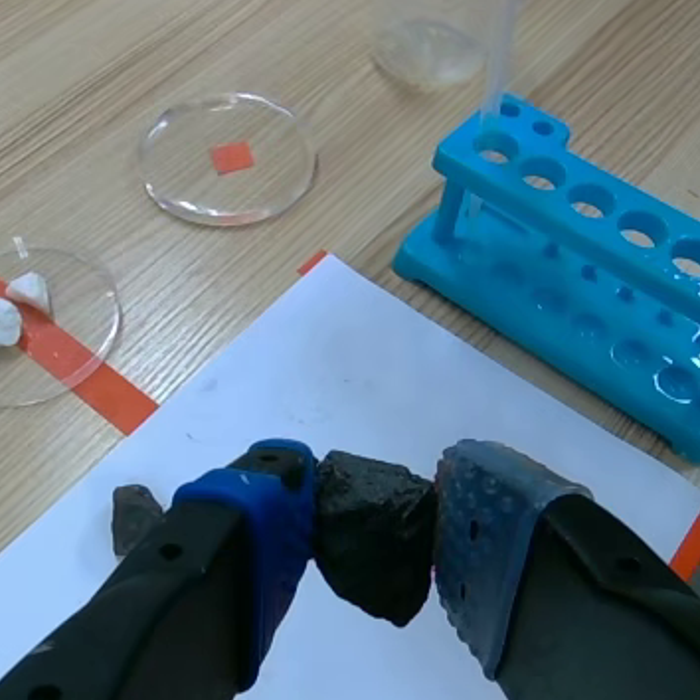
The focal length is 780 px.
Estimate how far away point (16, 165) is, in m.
0.407
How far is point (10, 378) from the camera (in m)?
0.345
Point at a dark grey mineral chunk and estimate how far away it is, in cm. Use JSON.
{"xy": [374, 509], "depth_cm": 13.8}
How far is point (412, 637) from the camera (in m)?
0.291
